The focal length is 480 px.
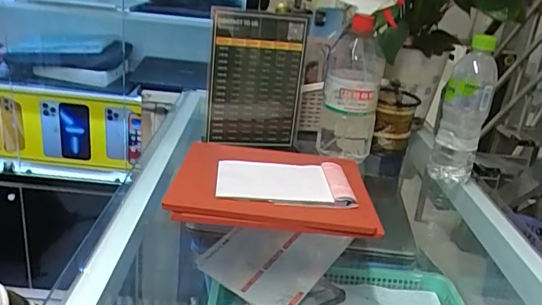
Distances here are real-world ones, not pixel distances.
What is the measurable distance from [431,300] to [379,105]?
31.1cm

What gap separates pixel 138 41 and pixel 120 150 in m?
0.347

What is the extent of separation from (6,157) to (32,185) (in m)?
0.116

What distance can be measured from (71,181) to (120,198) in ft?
0.534

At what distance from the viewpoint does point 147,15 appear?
3.532 feet

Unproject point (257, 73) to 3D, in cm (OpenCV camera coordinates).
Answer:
(-2.2, -12.8, 77.2)

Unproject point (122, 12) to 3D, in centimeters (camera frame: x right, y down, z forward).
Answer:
(-39.7, -37.5, 127.5)

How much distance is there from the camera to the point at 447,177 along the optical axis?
0.710m

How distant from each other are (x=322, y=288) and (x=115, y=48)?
101.9 centimetres

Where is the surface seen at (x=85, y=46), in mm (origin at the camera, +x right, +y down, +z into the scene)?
(-524, -301, 1350)

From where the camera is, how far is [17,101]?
4.573 feet

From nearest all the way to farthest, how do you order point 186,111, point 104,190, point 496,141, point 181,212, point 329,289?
point 181,212 → point 329,289 → point 186,111 → point 104,190 → point 496,141

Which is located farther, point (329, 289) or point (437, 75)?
point (437, 75)

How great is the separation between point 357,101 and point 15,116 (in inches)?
45.75

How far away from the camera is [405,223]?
906mm

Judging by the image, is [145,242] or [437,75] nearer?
[437,75]

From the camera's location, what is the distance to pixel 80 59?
1369mm

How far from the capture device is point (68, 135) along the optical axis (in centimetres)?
146.1

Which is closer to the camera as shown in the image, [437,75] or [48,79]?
[437,75]

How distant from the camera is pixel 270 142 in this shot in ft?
2.475

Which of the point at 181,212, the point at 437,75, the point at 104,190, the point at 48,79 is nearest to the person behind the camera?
the point at 181,212

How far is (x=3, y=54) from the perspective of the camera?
1408 mm

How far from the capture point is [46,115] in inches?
55.94
